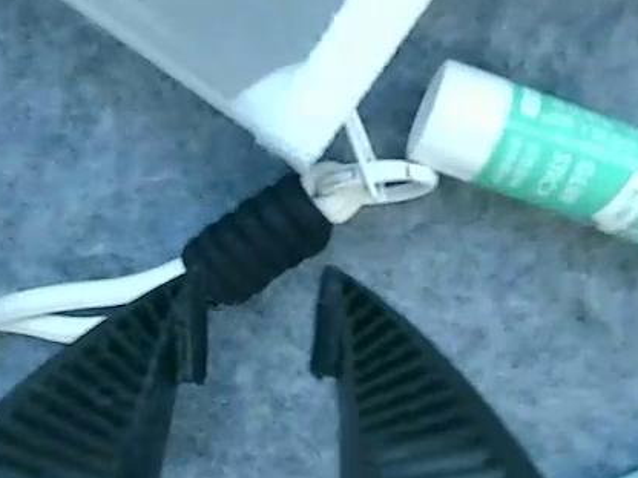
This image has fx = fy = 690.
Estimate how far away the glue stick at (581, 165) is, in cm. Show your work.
Real size ≈ 1.9 cm
Endpoints: (564, 215), (600, 116)
Apparent size = √((600 - 564)² + (215 - 116)²) = 105 px
Distance from the camera = focal length × real size / apparent size = 690 × 1.9 / 105 = 12.5 cm
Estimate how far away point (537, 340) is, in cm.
14.7
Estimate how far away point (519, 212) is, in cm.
13.9
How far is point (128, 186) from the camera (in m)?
0.152
